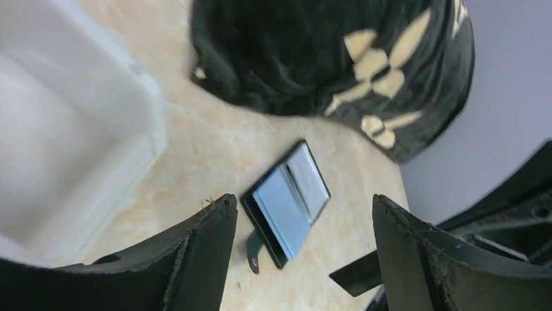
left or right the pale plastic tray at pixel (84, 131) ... left
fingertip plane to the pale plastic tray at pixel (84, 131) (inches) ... 3.0
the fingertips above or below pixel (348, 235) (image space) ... above
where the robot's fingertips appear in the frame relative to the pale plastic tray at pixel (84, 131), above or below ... below
